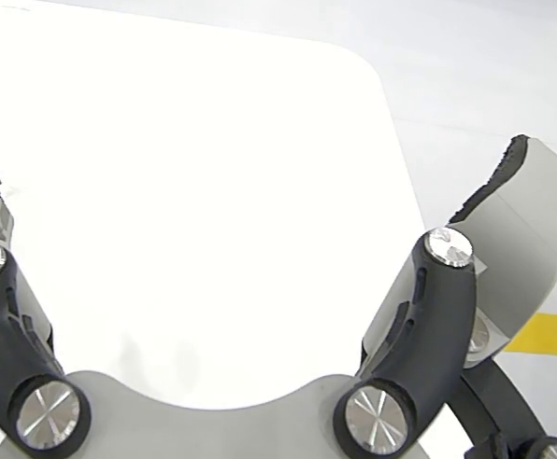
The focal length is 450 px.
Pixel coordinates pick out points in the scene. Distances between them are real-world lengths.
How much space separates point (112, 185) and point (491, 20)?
6.807ft

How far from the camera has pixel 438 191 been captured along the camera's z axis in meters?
1.315

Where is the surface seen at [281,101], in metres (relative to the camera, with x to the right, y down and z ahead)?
(-0.003, -0.108, 0.386)

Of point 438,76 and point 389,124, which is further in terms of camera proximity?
point 438,76

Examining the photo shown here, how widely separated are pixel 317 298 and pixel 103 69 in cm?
25.5

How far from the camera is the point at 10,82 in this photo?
332 mm

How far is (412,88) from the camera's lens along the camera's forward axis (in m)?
1.511

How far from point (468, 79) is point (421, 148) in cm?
46.4

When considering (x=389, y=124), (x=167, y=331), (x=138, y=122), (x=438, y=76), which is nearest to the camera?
(x=167, y=331)

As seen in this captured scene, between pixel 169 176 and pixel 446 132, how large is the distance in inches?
51.11

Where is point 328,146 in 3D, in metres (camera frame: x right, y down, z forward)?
(0.035, -0.064, 0.371)

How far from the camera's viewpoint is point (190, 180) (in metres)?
0.326

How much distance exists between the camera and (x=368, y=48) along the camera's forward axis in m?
1.561

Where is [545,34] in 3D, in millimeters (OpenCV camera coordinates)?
(1190, -843, 1945)

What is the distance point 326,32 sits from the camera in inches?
60.79

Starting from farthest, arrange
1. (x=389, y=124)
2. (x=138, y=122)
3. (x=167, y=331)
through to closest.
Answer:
(x=389, y=124), (x=138, y=122), (x=167, y=331)

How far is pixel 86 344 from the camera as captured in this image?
0.850 feet

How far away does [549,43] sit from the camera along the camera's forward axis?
191.2 centimetres

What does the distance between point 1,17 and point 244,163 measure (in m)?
0.273

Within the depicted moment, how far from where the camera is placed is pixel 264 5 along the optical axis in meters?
1.541

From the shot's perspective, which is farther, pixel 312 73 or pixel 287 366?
pixel 312 73

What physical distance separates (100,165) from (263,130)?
0.130m
